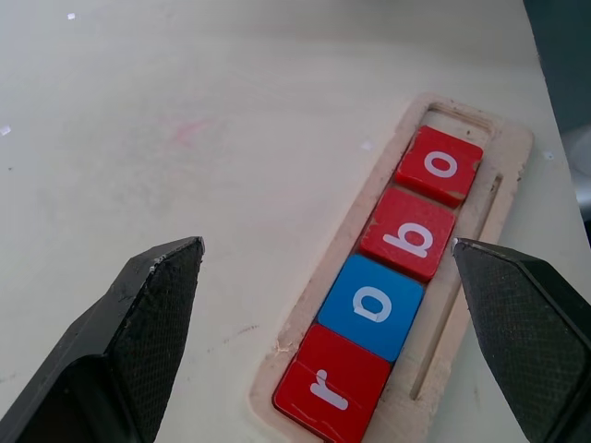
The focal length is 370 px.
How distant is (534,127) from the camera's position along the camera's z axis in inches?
7.31

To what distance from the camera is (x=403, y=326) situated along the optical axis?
134 mm

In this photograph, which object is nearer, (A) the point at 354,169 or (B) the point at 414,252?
(B) the point at 414,252

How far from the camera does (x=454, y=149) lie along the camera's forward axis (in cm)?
16.9

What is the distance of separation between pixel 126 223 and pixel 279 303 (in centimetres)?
8.1

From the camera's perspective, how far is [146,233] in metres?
0.165

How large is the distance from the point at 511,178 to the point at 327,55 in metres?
0.120

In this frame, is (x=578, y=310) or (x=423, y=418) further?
(x=423, y=418)

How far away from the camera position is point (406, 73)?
0.203 m

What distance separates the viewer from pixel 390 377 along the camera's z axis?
0.429 feet

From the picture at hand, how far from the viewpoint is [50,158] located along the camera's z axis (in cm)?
18.4

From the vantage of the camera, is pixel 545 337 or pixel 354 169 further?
pixel 354 169

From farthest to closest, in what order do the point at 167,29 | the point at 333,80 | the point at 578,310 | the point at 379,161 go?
1. the point at 167,29
2. the point at 333,80
3. the point at 379,161
4. the point at 578,310

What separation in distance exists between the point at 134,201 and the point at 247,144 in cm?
6.2

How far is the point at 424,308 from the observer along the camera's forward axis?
142 mm

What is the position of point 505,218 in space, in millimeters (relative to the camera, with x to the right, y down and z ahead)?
(93, -2, 159)

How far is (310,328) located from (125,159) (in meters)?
0.126

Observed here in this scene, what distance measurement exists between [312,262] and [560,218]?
4.50 inches

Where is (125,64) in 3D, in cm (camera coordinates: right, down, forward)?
(-10.0, -9.4, 21.2)

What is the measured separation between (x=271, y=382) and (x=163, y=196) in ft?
0.325

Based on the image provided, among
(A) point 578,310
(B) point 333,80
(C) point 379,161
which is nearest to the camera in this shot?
(A) point 578,310

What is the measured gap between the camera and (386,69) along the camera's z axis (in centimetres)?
20.5

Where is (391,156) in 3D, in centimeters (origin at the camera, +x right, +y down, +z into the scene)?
(4.6, -3.2, 17.4)
